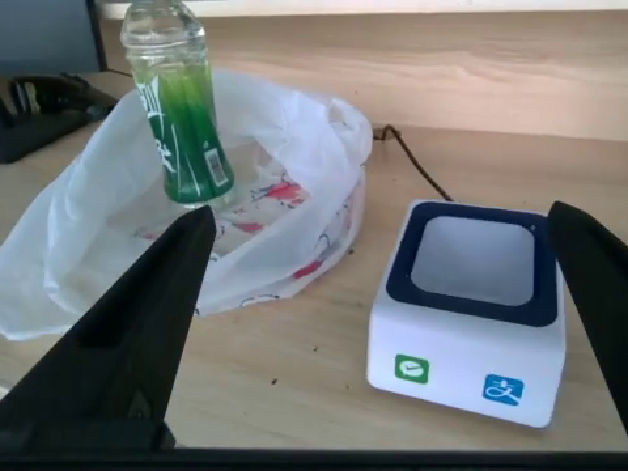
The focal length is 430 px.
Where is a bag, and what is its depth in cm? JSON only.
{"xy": [295, 132], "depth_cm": 49.2}
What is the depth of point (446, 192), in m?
0.454
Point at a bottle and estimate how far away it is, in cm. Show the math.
Pixel: (164, 38)
Edges: (146, 113), (213, 94)
Apparent span = √((213 − 146)² + (113 − 94)²) = 70 px
Actual span ≈ 6.2 cm
Distance = focal length × actual span ÷ apparent span = 430 × 6.2 ÷ 70 = 38.1 cm
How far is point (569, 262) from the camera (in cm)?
11.2
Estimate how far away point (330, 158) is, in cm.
44.1
